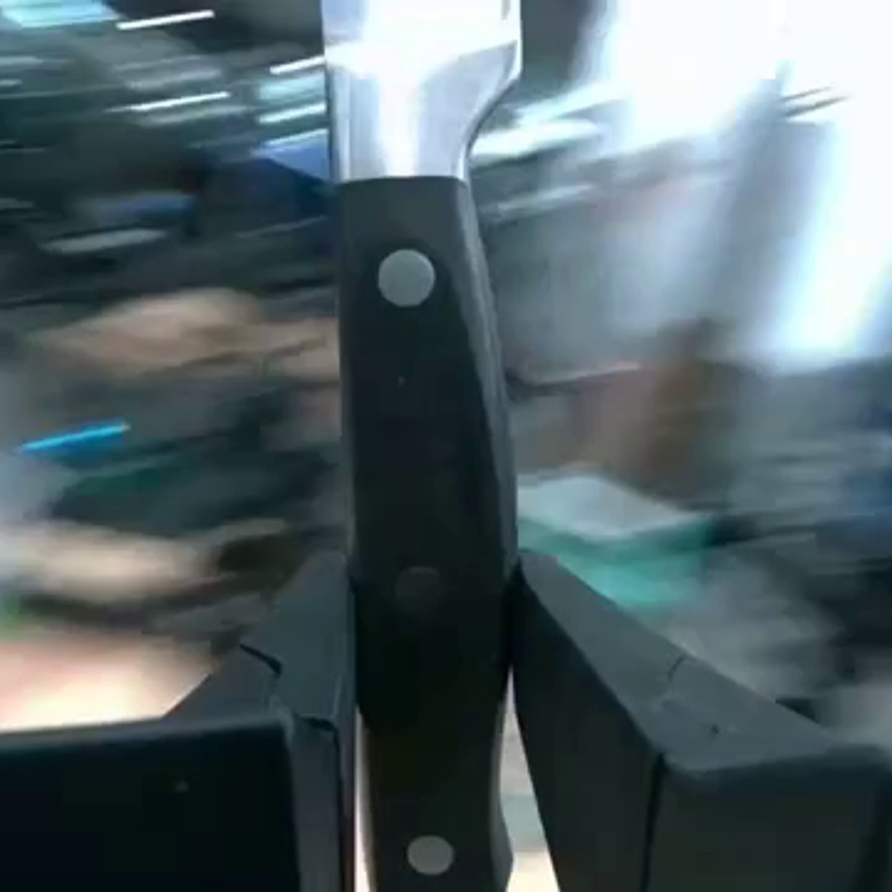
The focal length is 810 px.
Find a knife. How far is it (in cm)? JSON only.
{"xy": [419, 53], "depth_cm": 9.4}
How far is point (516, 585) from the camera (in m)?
0.10
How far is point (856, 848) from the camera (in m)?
0.04
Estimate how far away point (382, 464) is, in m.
0.09
